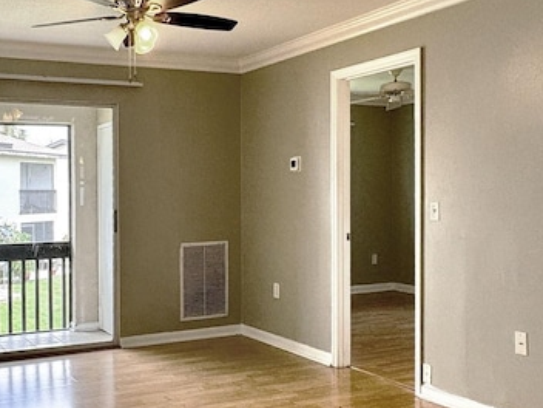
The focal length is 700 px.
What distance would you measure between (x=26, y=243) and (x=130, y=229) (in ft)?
2.83

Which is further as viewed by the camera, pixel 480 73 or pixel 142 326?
pixel 142 326

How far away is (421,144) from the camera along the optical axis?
177 inches

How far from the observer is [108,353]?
5678 millimetres

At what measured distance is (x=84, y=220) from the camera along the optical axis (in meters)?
5.87

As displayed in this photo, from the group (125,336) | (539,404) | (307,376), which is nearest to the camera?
(539,404)

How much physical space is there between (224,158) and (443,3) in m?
2.68

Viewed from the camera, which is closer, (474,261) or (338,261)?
(474,261)

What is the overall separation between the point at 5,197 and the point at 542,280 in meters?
3.98

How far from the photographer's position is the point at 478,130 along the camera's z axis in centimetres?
409

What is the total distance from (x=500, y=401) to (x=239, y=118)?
3.56 m

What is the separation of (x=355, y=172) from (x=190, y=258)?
3.39 meters

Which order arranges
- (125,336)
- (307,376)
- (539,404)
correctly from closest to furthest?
1. (539,404)
2. (307,376)
3. (125,336)

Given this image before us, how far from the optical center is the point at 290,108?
5806 mm

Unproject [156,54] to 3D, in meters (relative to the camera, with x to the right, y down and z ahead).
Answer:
(-0.98, -1.26, 5.97)

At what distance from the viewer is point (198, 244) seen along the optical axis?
6.27m

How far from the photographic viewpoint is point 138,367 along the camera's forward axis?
522 centimetres

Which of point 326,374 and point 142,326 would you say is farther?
point 142,326

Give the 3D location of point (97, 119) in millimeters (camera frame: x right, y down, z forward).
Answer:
(-1486, -717, 5974)

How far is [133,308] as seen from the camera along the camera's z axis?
19.6 feet

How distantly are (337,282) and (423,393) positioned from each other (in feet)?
3.76

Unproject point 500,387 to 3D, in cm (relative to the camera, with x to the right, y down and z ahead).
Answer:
(127, 102, 393)

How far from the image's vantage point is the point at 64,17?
4.72m
